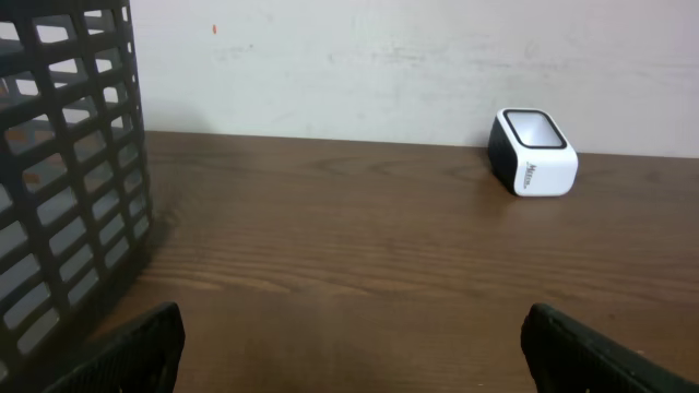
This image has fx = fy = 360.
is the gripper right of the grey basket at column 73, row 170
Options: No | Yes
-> Yes
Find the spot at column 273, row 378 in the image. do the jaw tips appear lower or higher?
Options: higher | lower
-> higher
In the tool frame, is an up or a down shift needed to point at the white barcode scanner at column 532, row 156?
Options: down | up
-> down
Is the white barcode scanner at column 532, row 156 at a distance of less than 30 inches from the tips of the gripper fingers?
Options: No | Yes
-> Yes
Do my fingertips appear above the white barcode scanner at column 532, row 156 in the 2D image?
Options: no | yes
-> no
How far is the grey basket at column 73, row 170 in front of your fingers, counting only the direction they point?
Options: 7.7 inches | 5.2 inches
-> 5.2 inches
